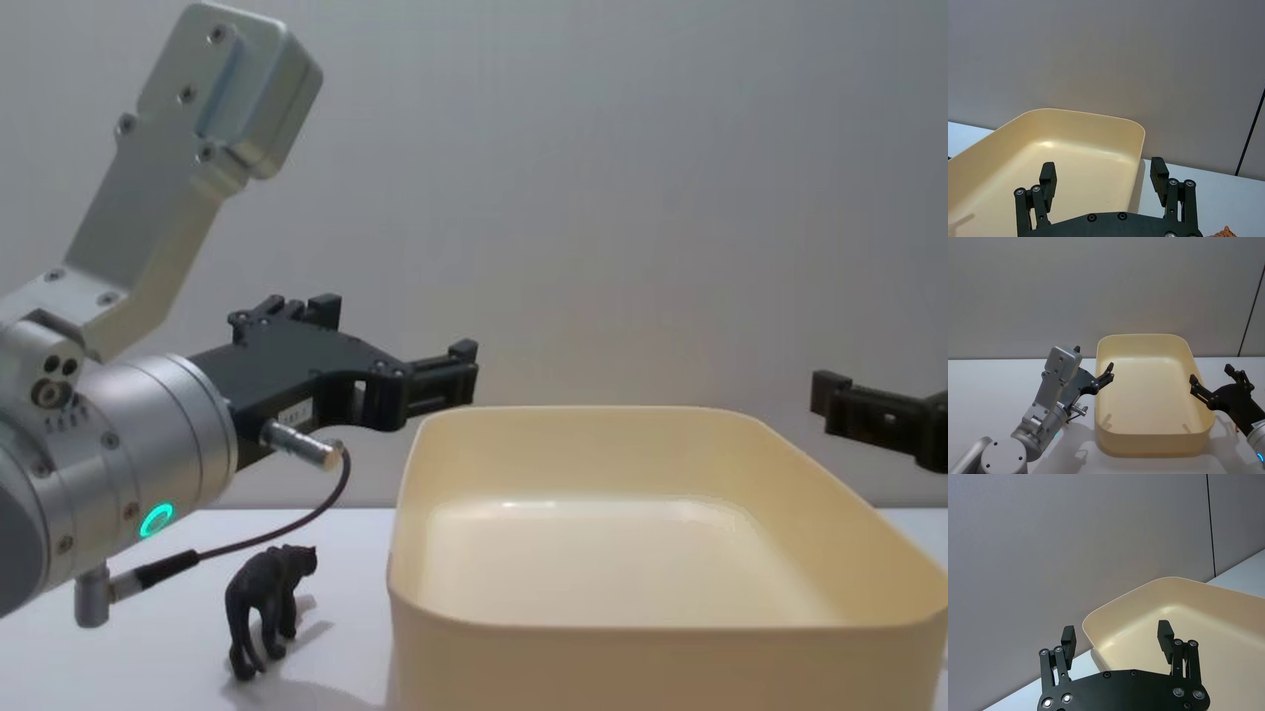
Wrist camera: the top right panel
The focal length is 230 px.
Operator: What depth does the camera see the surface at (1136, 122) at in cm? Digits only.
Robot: 41.9
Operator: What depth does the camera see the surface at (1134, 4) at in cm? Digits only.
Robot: 34.0
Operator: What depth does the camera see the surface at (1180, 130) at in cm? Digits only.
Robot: 41.4
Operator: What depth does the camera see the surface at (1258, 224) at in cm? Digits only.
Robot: 33.0
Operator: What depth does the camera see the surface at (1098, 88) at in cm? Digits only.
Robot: 42.3
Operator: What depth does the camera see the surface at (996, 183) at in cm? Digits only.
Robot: 37.4
